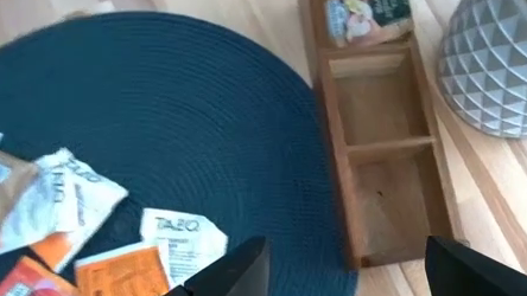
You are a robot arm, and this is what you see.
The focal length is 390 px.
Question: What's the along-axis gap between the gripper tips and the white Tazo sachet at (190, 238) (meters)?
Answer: approx. 0.160 m

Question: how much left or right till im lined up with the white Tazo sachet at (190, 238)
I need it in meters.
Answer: left: 0.107 m

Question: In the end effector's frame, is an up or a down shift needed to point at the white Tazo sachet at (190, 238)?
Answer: down

